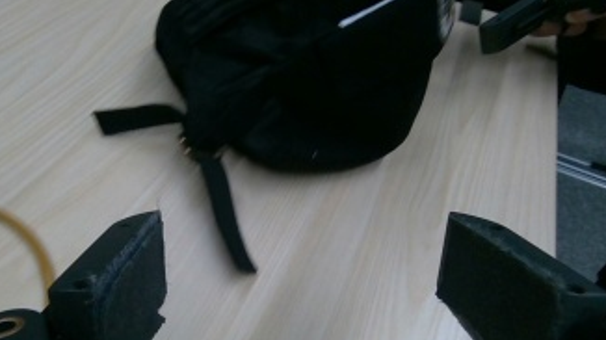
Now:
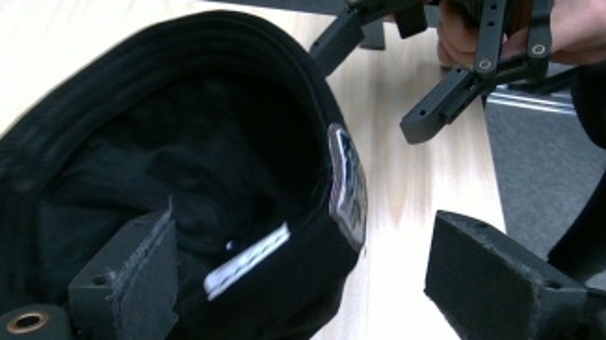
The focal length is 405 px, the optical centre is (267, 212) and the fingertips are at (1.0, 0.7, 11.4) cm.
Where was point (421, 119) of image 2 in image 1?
[496, 24]
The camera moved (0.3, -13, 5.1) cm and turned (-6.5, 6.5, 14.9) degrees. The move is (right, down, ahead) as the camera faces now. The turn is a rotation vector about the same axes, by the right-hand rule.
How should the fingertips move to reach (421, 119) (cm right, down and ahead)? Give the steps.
Same point in image 1: (496, 24)
Lens distortion: small
Without the rotation = (496, 24) rotated by (6.5, -6.5, -14.9) degrees = (391, -73)
Disparity in y = -73 - 119 = -192 px
Pixels from centre = -73 - 212 = -285 px
Depth = (focal length * move down - pixels from centre * move ahead) / disparity = (405 * (-13) - (-285) * 5.1) / (-192) = (-5265 - (-1453.5)) / (-192) = -3811.5 / (-192) = 19.9 cm
Right of the camera = (x - centre x) * depth / focal length = (421 - 267) * 19.9 / 405 = 7.6 cm
Down from the camera = (y - centre y) * depth / focal length = (119 - 212) * 19.9 / 405 = -4.6 cm
From the fingertips = (right, down, depth) - fingertips = (7.6, -4.6, 19.9) - (1.0, 0.7, 11.4) = (6.6, -5.3, 8.5) cm
Between the fingers? no
